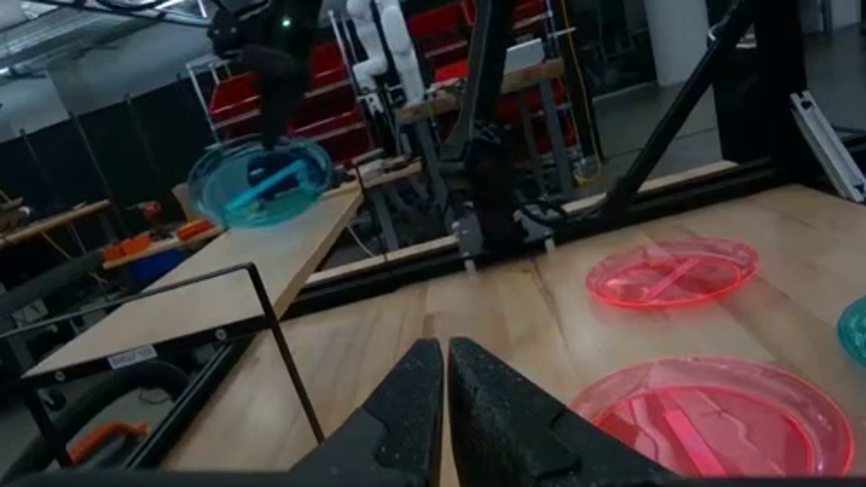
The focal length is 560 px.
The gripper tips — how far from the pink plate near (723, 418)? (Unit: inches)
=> 12.7
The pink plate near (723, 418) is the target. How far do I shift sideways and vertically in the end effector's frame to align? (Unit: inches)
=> right by 7.6; down by 6.1
